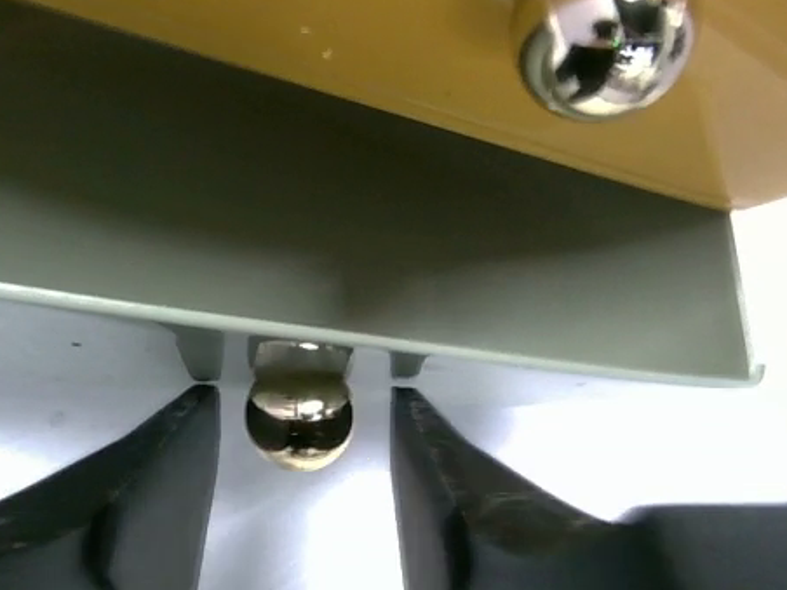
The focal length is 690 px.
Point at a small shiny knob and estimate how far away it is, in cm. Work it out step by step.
Location: (605, 26)
Endpoints: (514, 23), (693, 23)
Apparent size = 693 - 514 = 179 px
True size: about 2.1 cm
Distance = focal length * true size / apparent size = 690 * 2.1 / 179 = 8.1 cm
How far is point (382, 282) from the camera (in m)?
0.114
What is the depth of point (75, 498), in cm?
8.4
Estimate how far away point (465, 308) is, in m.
0.121
